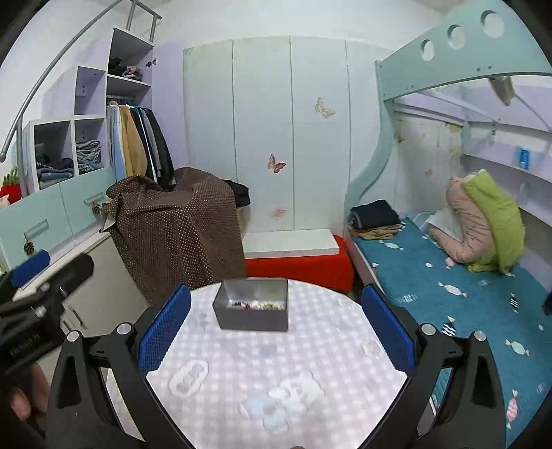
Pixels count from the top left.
[INFO] the surface at 419,118 distance from the surface at 316,169: 0.94 m
[INFO] distance camera to the surface at 316,169: 1.41 m
[INFO] distance camera to the surface at 287,159: 1.39 m
